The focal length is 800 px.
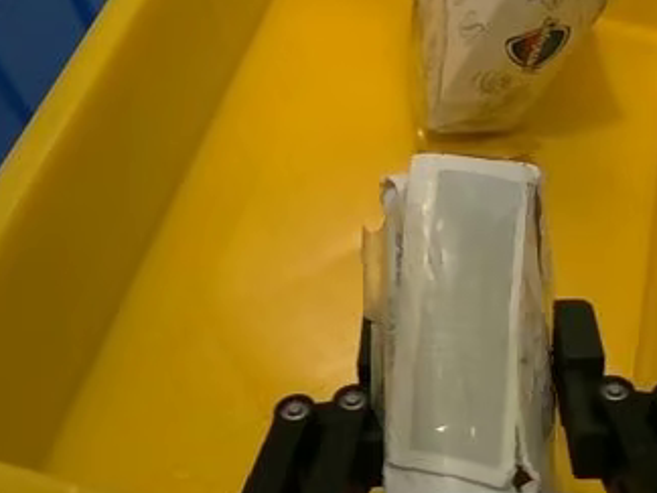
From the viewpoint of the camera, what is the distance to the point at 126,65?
0.763 feet

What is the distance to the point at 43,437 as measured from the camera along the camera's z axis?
0.235m

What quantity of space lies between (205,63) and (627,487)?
0.659ft

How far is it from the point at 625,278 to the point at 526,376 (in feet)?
0.403

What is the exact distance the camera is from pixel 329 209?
273 millimetres

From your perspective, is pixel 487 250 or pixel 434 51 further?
pixel 434 51

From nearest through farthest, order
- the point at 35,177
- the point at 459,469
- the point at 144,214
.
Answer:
the point at 459,469, the point at 35,177, the point at 144,214

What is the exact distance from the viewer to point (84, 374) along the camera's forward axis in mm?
247

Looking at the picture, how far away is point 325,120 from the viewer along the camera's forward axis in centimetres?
29.1

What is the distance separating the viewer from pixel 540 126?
279mm

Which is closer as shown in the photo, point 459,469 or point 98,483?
point 459,469

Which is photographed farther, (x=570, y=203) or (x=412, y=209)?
(x=570, y=203)

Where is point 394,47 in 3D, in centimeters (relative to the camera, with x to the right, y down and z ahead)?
(2.6, -7.7, 30.5)

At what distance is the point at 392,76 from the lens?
29.8 cm

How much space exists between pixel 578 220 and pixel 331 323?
0.090m

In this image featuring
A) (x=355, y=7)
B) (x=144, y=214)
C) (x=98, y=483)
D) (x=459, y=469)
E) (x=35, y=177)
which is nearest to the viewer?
(x=459, y=469)

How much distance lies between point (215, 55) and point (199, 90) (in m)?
0.015

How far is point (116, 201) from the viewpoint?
243 mm

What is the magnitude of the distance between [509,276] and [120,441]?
0.143 metres

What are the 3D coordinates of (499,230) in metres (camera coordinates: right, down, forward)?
(0.032, -0.003, 0.148)

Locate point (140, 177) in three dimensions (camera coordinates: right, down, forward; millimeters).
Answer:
(-56, -21, 254)

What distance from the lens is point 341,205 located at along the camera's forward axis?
0.897 ft

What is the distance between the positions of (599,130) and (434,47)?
0.222 ft
